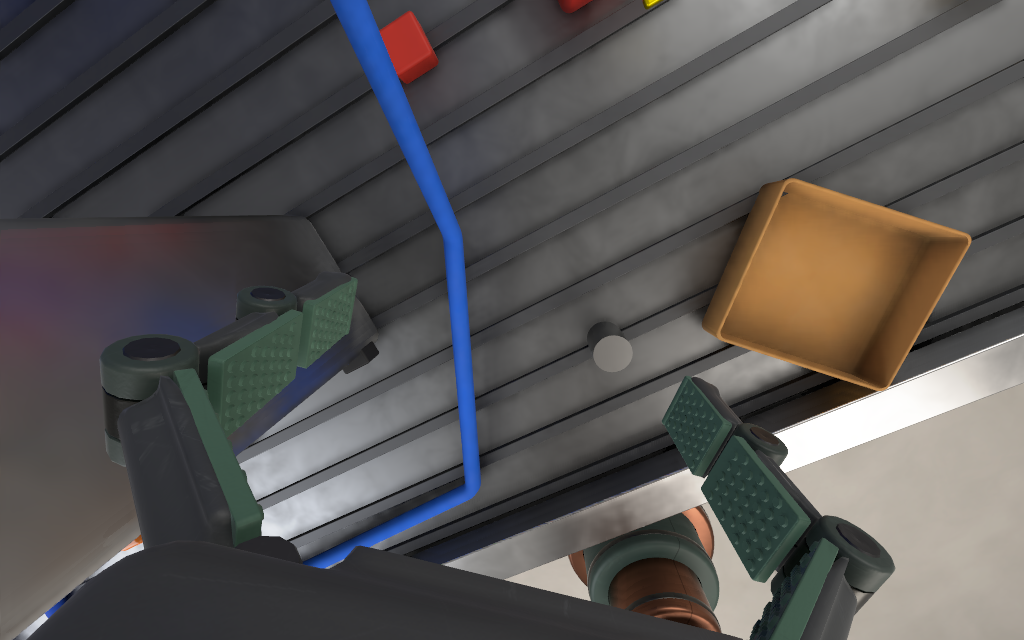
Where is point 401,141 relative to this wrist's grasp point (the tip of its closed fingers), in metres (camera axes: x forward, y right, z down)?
(0.168, -0.094, -0.162)

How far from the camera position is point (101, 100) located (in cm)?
47.8

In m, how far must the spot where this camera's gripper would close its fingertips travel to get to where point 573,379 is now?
0.379

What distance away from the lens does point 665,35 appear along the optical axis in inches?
16.93

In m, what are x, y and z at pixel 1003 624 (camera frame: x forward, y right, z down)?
(1.609, 1.940, 1.202)

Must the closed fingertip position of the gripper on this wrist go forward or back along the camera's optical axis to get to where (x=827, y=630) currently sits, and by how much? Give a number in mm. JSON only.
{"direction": "back", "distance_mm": 90}

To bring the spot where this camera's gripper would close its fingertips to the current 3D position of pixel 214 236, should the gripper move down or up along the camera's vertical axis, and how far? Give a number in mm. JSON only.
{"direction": "up", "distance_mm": 83}

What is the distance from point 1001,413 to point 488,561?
6.212ft

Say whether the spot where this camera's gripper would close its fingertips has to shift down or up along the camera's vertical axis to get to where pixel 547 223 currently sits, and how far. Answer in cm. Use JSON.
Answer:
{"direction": "up", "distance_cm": 12.9}

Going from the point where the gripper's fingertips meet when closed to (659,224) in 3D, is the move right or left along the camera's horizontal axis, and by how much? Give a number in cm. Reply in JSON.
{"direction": "right", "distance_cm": 17.1}

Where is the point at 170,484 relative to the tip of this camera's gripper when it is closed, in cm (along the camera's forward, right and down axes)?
(-10.2, -5.9, 1.3)

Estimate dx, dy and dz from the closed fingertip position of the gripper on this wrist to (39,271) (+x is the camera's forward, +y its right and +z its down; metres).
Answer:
(0.044, -0.250, -0.039)

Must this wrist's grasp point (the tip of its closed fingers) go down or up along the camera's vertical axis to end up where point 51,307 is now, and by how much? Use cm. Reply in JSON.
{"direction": "up", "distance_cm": 2.0}

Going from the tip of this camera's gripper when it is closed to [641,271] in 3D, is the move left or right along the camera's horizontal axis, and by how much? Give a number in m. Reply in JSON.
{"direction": "right", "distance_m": 0.154}

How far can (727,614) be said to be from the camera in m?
1.671

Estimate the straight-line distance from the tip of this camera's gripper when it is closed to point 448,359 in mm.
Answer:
371

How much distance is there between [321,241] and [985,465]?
221.3 centimetres

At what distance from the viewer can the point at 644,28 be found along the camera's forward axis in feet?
1.409

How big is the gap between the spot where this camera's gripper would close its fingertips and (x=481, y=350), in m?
0.366

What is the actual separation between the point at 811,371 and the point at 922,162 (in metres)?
0.258
